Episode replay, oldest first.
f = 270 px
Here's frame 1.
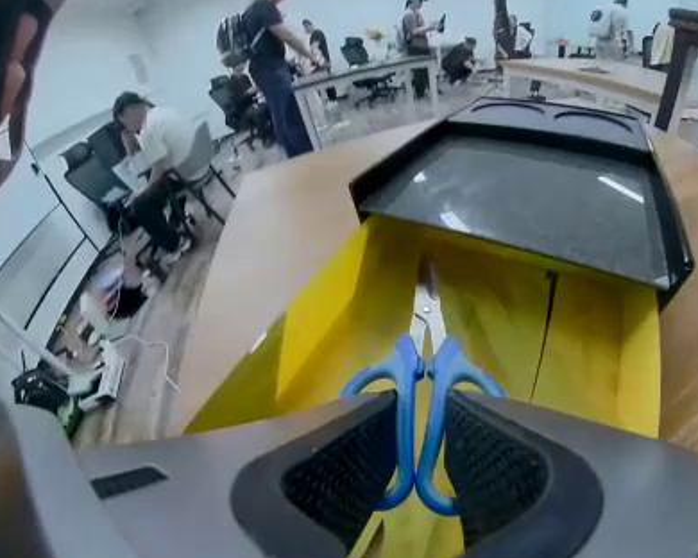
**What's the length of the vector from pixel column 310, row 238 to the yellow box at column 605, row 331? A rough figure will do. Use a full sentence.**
The estimated distance from the yellow box at column 605, row 331 to pixel column 310, row 238 is 11 inches.

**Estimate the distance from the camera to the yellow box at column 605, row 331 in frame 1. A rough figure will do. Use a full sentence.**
Measured from the camera, the yellow box at column 605, row 331 in frame 1 is 5 inches away.

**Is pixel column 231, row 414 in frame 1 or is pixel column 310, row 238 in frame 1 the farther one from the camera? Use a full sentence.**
Of pixel column 231, row 414 in frame 1 and pixel column 310, row 238 in frame 1, the one farther from the camera is pixel column 310, row 238 in frame 1.

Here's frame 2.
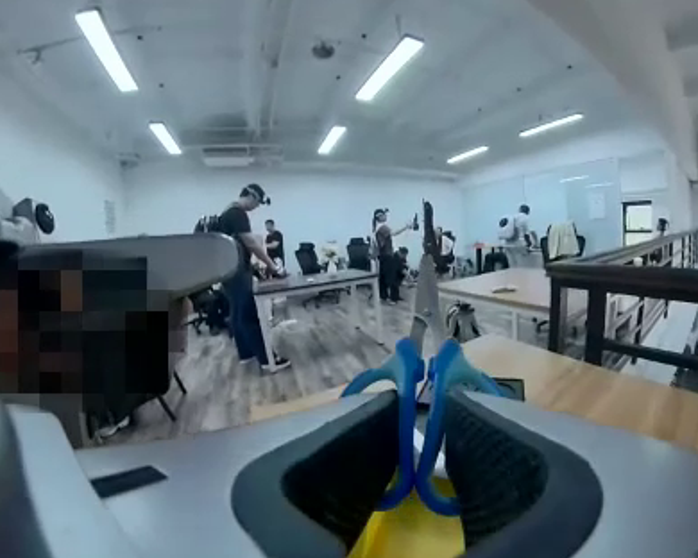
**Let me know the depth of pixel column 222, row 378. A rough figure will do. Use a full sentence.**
In this image, the depth of pixel column 222, row 378 is roughly 97 inches.

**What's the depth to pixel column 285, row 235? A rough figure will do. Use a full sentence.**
From the lens, pixel column 285, row 235 is about 228 inches away.

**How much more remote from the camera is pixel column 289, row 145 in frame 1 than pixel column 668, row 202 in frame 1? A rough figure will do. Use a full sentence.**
The additional distance from the camera to pixel column 289, row 145 in frame 1, beyond pixel column 668, row 202 in frame 1, is 90 inches.

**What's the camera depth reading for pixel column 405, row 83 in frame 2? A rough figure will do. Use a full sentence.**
From the lens, pixel column 405, row 83 in frame 2 is about 144 inches away.

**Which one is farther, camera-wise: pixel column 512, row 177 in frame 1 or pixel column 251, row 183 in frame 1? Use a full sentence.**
Between pixel column 512, row 177 in frame 1 and pixel column 251, row 183 in frame 1, the one lying at greater depth is pixel column 251, row 183 in frame 1.

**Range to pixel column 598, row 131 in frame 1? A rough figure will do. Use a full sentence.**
Pixel column 598, row 131 in frame 1 is at a depth of 6 inches.

